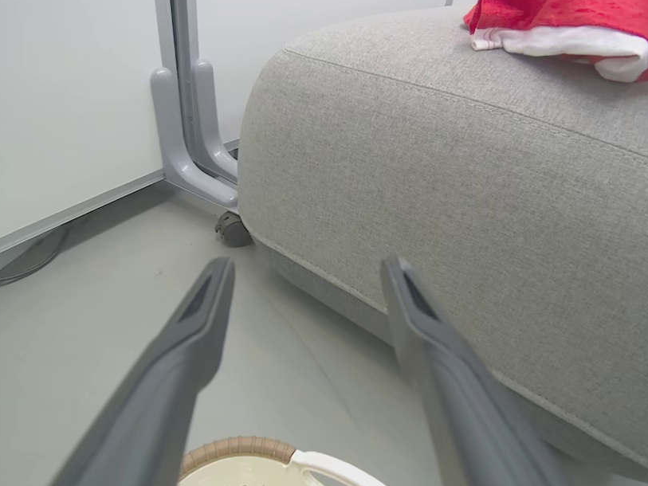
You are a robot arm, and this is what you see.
How far away does point [198, 23] sit from the point where this was shot? Reply in plain English.
The image puts point [198, 23] at a depth of 59.9 cm.
How far away does point [300, 99] sit from the point where this was shot? Reply in plain English.
The image puts point [300, 99] at a depth of 36.4 cm.
How far away does point [178, 131] sit from the point where this was shot? Reply in plain English.
The image puts point [178, 131] at a depth of 64.7 cm.
How far away does point [109, 342] sit from the point where this was shot? Reply in plain English.
The image puts point [109, 342] at a depth of 48.4 cm.
How far away does point [50, 267] sit from the point where this was shot? Reply in plain English.
The image puts point [50, 267] at a depth of 56.6 cm.
